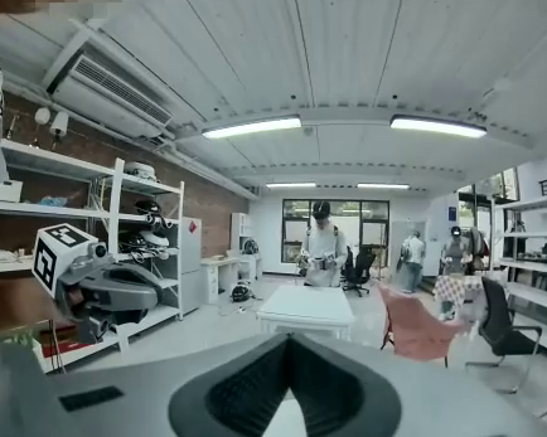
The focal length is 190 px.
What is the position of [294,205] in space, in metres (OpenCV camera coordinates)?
(0.579, -0.360, 5.312)

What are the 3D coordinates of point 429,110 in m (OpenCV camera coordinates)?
(1.842, -1.387, 1.746)

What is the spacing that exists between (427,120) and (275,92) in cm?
166.1

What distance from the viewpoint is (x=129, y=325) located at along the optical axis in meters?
1.72

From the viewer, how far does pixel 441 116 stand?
1741mm

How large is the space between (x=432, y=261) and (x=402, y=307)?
15.497 ft

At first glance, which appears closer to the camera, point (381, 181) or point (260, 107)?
point (260, 107)

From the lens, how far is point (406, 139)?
8.175ft

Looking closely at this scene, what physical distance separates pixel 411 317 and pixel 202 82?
2969mm

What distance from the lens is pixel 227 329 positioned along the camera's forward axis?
7.379ft

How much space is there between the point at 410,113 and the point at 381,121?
43.6 centimetres

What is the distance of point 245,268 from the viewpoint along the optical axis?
479.5 cm

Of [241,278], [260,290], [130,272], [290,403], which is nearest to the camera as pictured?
[130,272]

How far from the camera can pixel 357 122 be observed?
203.0cm

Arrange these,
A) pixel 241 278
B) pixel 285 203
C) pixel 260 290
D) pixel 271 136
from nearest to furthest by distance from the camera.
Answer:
pixel 271 136 < pixel 260 290 < pixel 241 278 < pixel 285 203

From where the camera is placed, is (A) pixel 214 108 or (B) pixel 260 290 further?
(B) pixel 260 290

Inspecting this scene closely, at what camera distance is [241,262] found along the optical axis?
188.92 inches

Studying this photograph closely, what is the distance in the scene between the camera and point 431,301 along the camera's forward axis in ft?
9.54

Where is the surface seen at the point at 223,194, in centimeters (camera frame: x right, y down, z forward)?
(-127.6, -62.2, 485.2)

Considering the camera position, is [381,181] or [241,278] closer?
[381,181]

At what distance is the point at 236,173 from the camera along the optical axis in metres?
4.54

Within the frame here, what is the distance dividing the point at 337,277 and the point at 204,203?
3304 millimetres

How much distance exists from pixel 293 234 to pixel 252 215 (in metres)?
1.35
